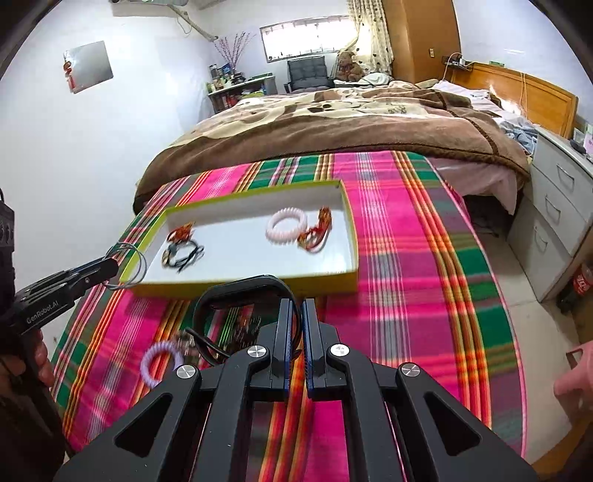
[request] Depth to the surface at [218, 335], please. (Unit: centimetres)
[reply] 19.5 cm
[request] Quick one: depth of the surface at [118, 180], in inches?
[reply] 47.9 in
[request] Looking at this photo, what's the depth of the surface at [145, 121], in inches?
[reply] 53.5 in
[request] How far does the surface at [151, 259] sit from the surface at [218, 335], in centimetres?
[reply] 18.1 cm
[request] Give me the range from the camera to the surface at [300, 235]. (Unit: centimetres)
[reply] 25.4 cm
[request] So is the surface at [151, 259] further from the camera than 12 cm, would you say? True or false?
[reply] true
